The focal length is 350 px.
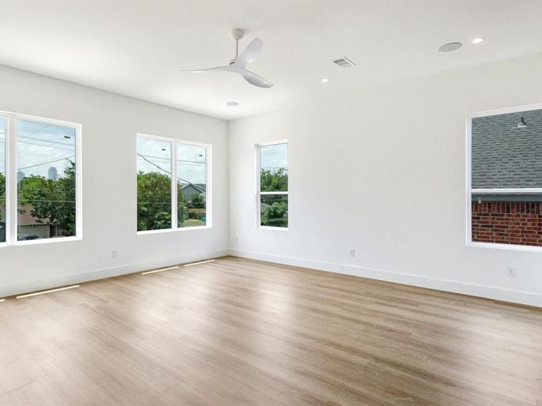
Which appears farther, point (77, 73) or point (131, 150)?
point (131, 150)

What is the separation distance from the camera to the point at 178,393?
215 cm

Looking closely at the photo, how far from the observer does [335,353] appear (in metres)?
2.77

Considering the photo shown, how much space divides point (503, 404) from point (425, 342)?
90 cm

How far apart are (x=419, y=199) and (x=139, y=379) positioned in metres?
4.18

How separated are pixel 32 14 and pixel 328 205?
462 cm

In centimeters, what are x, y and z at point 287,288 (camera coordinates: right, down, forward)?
(22, 118, 477)

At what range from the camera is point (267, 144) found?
6.86 metres

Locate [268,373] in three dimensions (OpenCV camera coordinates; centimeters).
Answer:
(-2, 120, 244)

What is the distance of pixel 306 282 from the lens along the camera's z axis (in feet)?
16.8

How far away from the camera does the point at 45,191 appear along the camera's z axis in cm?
468

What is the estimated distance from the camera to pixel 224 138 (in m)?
7.33

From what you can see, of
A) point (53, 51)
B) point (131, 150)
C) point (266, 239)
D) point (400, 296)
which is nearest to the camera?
point (53, 51)

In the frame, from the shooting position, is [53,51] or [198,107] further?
[198,107]

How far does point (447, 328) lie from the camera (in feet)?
11.1

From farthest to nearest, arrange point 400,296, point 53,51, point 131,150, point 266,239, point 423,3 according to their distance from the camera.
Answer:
point 266,239
point 131,150
point 400,296
point 53,51
point 423,3

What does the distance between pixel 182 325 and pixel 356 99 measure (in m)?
4.23

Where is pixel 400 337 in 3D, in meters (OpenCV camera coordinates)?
(1.13, 1.19, 3.11)

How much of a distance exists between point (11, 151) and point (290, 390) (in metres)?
4.50

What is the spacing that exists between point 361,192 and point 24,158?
193 inches

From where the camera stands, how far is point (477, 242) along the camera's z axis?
4583 millimetres

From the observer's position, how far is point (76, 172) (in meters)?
5.00

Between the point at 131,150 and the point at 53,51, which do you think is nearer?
the point at 53,51
